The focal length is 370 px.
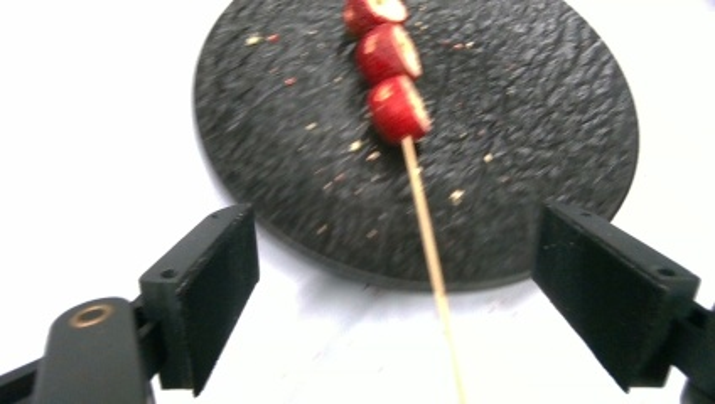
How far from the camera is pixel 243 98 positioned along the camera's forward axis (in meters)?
0.168

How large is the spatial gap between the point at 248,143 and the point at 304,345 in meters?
0.086

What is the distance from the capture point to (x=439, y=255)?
139mm

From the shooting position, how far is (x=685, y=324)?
63 millimetres

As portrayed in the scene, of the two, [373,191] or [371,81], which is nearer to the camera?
[373,191]

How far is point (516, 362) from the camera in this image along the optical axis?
0.142 m

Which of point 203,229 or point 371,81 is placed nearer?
point 203,229

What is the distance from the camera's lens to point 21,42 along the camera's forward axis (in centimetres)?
19.8

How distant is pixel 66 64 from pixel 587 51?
27.6 cm

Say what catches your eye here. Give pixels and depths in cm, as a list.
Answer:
- plate (521, 108): 18.4 cm

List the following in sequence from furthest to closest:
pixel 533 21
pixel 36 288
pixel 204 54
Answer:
pixel 533 21, pixel 204 54, pixel 36 288

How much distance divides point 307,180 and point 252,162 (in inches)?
0.95

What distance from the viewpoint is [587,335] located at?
0.081m

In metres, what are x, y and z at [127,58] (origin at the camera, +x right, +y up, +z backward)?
(-0.125, 0.079, -0.197)

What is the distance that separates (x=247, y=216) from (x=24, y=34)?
212 mm

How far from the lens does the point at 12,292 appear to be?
143 mm

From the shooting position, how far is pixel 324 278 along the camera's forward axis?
15.2 centimetres

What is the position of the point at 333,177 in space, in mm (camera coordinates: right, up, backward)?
(-11, 11, -158)
